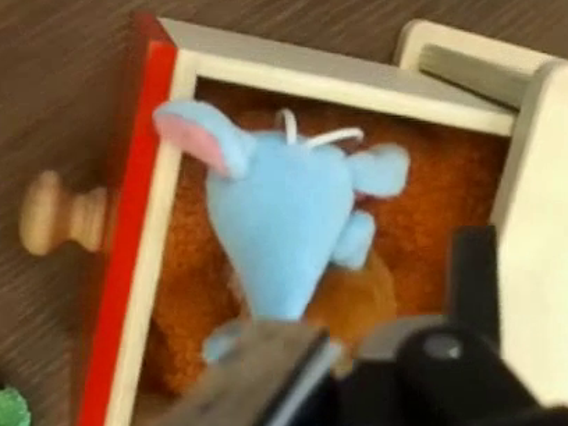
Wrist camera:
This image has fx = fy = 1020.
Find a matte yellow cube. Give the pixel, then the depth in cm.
There isn't a matte yellow cube in this view.
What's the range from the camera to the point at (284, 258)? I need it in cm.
Close to 24.6 centimetres.
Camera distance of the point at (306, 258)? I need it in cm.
Its depth is about 24.7 centimetres.
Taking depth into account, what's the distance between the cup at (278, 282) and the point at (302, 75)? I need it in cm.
I don't see the cup anywhere in the frame.
